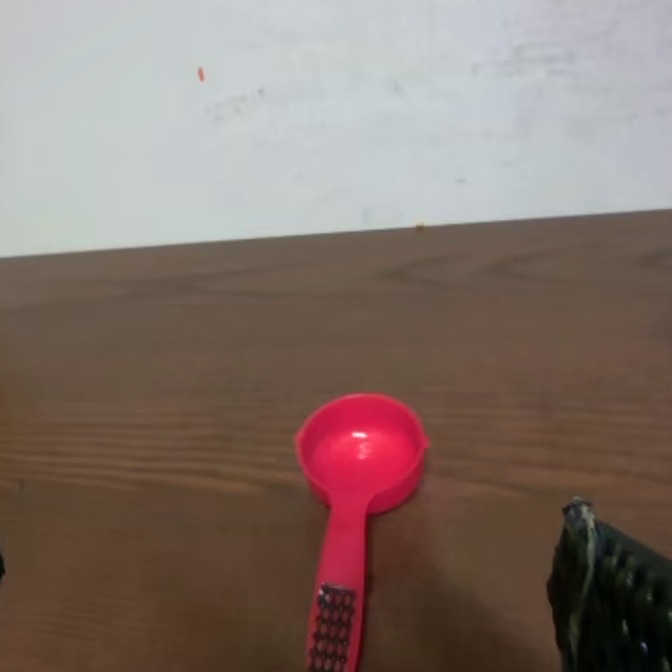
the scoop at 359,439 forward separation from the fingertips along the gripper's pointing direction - 20.3 cm.
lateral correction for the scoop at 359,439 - Right.
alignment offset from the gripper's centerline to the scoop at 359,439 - 4.4 cm right / 12.5 cm down.
